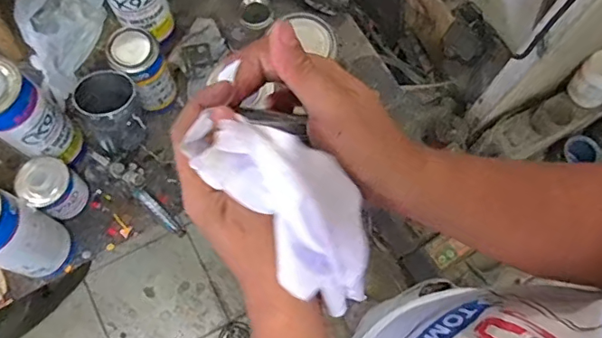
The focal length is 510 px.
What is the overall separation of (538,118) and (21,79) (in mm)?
1242

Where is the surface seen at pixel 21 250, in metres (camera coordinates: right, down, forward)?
(-0.342, 0.100, 0.624)

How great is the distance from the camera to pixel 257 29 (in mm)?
876

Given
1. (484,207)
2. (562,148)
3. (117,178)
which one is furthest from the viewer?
(562,148)

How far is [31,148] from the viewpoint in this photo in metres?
0.69

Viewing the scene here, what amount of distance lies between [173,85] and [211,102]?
51.5 cm

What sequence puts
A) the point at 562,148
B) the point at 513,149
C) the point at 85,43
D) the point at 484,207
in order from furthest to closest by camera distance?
the point at 562,148, the point at 513,149, the point at 85,43, the point at 484,207

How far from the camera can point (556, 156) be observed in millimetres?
1553

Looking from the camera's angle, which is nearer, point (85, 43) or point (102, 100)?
point (102, 100)

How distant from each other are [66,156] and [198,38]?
281 millimetres

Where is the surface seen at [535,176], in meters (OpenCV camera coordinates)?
(0.160, 0.005, 0.346)

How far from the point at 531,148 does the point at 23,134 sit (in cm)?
122.5

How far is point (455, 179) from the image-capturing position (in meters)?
0.33

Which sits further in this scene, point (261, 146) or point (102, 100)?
point (102, 100)

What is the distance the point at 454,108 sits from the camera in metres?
1.59

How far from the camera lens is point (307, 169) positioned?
0.27 metres

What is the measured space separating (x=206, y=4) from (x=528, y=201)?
72.0 cm

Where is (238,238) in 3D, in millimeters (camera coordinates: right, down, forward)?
(-35, 39, 287)

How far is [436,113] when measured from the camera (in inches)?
61.40

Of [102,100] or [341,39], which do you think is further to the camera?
[341,39]

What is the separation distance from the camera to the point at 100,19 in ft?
2.83

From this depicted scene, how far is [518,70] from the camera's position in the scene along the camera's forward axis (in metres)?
1.16

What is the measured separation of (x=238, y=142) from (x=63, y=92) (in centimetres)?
63.9
